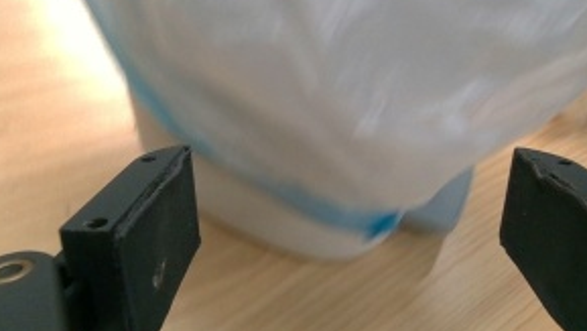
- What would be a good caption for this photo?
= A robot gripper's view of a pale container lined with a blue-edged plastic bag.
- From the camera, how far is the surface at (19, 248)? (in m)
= 0.247
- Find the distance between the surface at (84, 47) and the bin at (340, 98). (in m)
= 0.321
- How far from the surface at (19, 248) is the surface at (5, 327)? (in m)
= 0.220
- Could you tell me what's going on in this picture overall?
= A pale, rounded container with a whitish plastic liner draped over it stands on a light wood-look surface. A blue band runs along the liner's lower edge, and something greyish sits partly hidden behind it. Two black gripper fingers come into view at the sides, and the background is rather blurry.
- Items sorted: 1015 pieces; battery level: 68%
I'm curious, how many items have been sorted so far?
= So far, 1015 pieces have been sorted.
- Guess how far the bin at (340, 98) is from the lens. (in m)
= 0.139
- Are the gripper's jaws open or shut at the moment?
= The gripper is open, with a wide gap between its two jaws.
